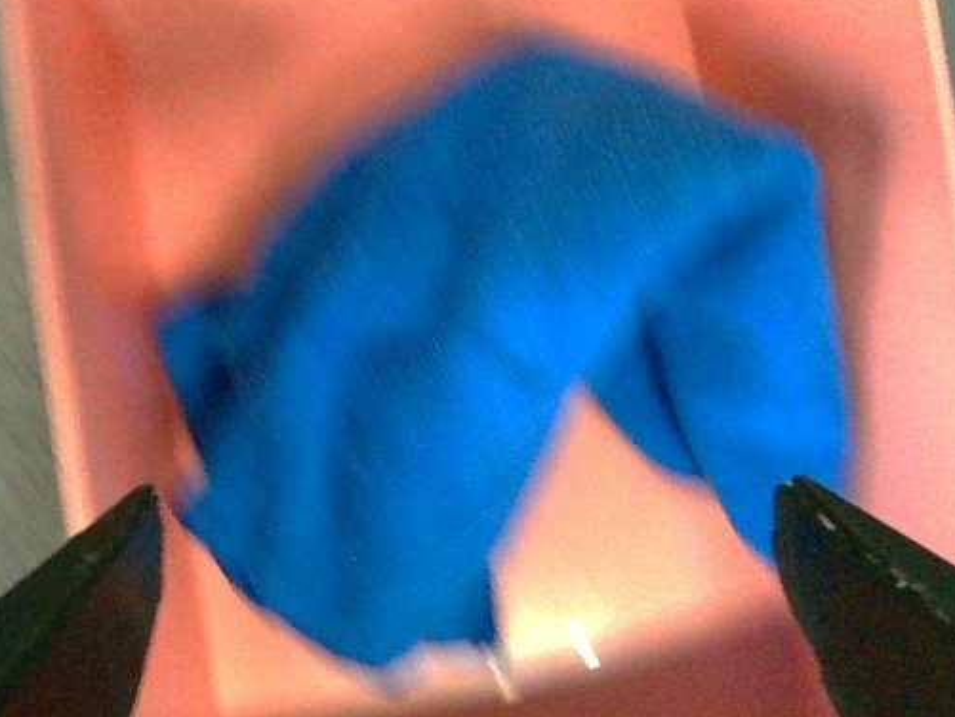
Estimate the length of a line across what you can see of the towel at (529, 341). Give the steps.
Real size ~ 20.9 cm
Edges: (198, 445), (824, 250)
Apparent size = sqrt((824 - 198)**2 + (445 - 250)**2) = 656 px
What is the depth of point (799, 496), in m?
0.09
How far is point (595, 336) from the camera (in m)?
0.21
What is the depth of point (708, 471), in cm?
24.8
